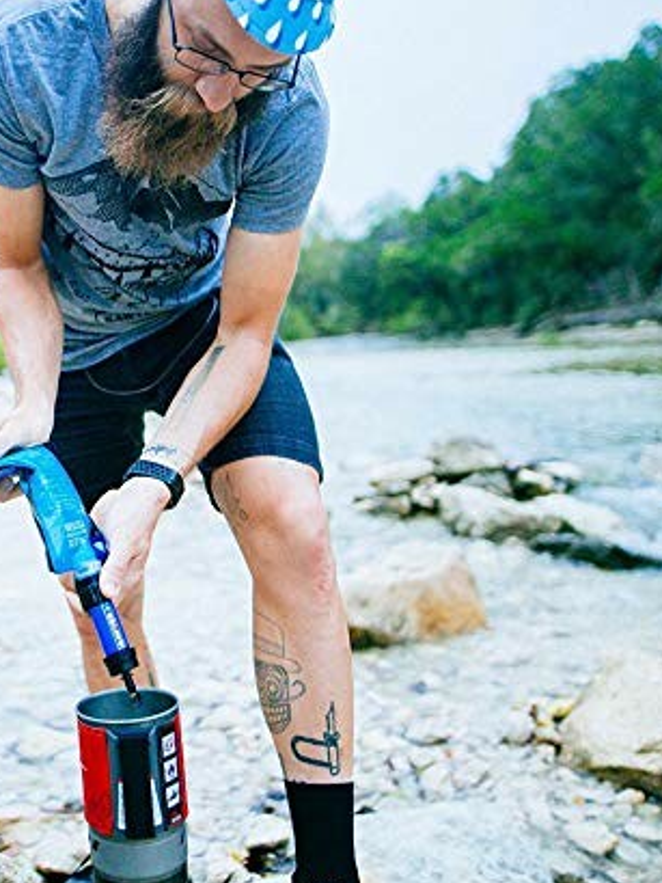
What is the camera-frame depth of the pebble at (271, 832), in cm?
247.3
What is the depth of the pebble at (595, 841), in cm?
239.3
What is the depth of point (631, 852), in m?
2.329
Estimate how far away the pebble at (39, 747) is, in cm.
302.3
